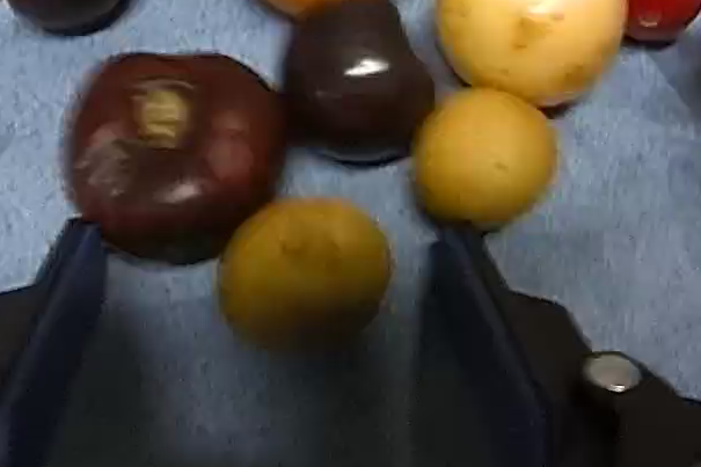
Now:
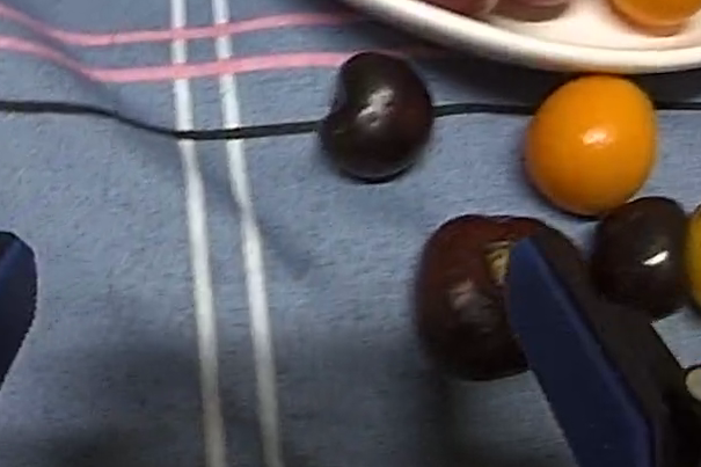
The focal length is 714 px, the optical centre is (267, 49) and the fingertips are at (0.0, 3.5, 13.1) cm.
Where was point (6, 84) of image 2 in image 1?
out of view
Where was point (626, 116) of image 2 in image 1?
out of view
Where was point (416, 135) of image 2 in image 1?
out of view
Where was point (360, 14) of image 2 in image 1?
out of view
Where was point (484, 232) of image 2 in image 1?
[141, 70]
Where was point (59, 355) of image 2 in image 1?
out of view
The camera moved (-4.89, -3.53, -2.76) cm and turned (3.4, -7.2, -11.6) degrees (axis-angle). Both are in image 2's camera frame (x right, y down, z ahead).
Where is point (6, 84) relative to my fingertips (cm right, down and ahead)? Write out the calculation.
In image 1: out of view, so can't triangulate
Estimated depth ≈ 19.0 cm
Right of the camera ≈ -7.3 cm
Down from the camera ≈ 1.0 cm
From the fingertips = (right, down, depth) - fingertips = (-7.3, 1.0, 19.0) - (0.0, 3.5, 13.1) = (-7.3, -2.5, 5.9) cm
Between the fingers? no
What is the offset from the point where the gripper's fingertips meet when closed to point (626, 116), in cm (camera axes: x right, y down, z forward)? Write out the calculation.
In image 1: out of view, so can't triangulate
Estimated depth ≈ 16.1 cm
Right of the camera ≈ 8.9 cm
Down from the camera ≈ 1.7 cm
From the fingertips = (right, down, depth) - fingertips = (8.9, 1.7, 16.1) - (0.0, 3.5, 13.1) = (8.9, -1.8, 3.0) cm
Between the fingers? no
